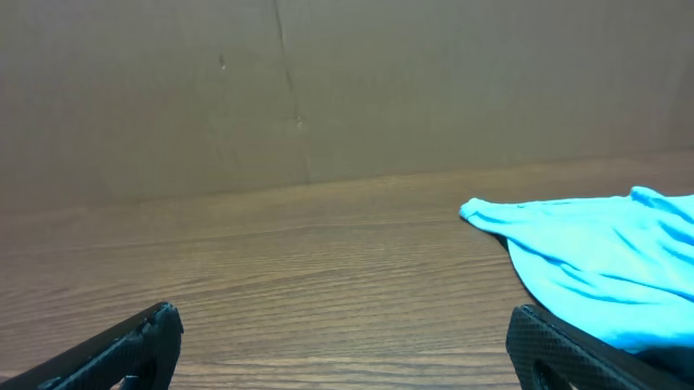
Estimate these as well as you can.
I need to know whether the light blue tee at (601, 249) is less than 30 centimeters from the hand's fingertips. (yes/no)
Answer: no
